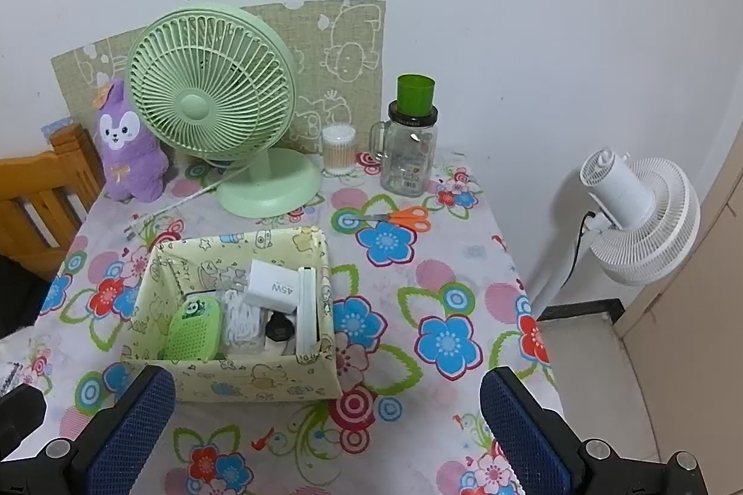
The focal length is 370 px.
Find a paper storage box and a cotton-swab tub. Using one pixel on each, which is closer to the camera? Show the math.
Paper storage box: pixel (234, 382), depth ~ 31.1 cm
Cotton-swab tub: pixel (339, 148), depth ~ 57.6 cm
Comparison: 31.1 < 57.6
Closer to the camera: paper storage box
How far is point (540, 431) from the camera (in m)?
0.073
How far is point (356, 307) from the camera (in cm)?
44.2
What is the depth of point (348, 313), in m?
0.437
